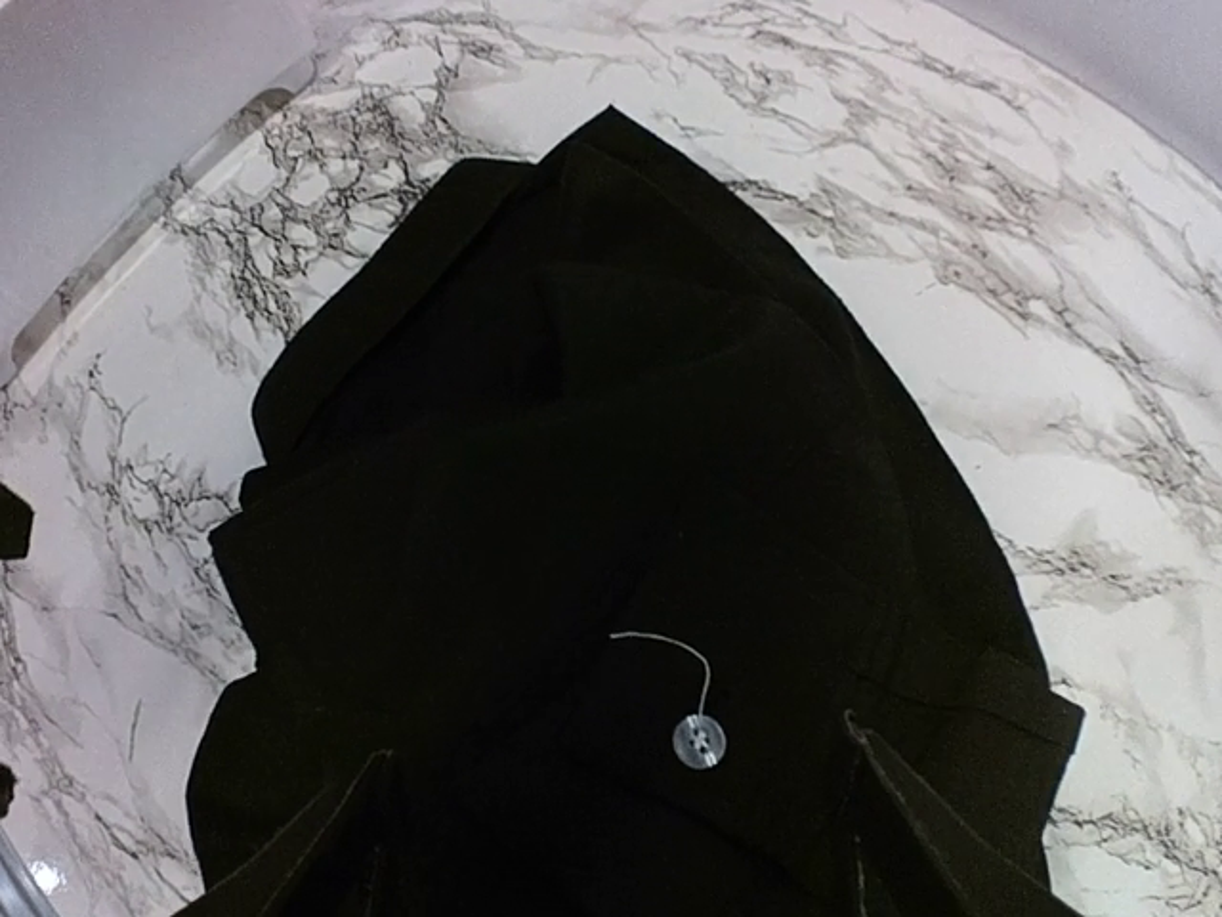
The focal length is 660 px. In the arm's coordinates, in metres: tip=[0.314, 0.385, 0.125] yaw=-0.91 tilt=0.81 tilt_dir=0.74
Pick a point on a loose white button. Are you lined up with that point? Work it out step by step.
Loose white button: at (701, 742)
Spot straight below the gripper: (613, 763)
Gap right in the picture ≈ 0.018 m
Gap up in the picture ≈ 0.004 m
Picture right, in the arm's axes = (cos(yaw), sin(yaw)) = (cos(-0.91), sin(-0.91)) = (0.614, -0.790)
Picture up, in the arm's axes = (-sin(yaw), cos(yaw)) = (0.790, 0.614)
Move = gap right × picture right + gap up × picture up = 0.018 × (0.614, -0.790) + 0.004 × (0.790, 0.614) = (0.014, -0.012) m
Target = tip + move = (0.314, 0.385) + (0.014, -0.012) = (0.328, 0.373) m
Distance to move = √(0.014² + (-0.012)²) = 0.018 m
Lined up (within 0.02 m)? 0.018 < 0.02, so yes
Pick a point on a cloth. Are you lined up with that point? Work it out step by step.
Cloth: at (573, 480)
Spot straight below the gripper: (613, 763)
Gap right in the picture ≈ -0.009 m
Gap up in the picture ≈ 0.063 m
Picture right, in the arm's axes = (cos(yaw), sin(yaw)) = (cos(-0.91), sin(-0.91)) = (0.614, -0.790)
Picture up, in the arm's axes = (-sin(yaw), cos(yaw)) = (0.790, 0.614)
Move = gap right × picture right + gap up × picture up = -0.009 × (0.614, -0.790) + 0.063 × (0.790, 0.614) = (0.044, 0.046) m
Target = tip + move = (0.314, 0.385) + (0.044, 0.046) = (0.358, 0.431) m
Distance to move = √(0.044² + 0.046²) = 0.064 m
Lined up (within 0.02 m)? 0.064 ≥ 0.02, so no
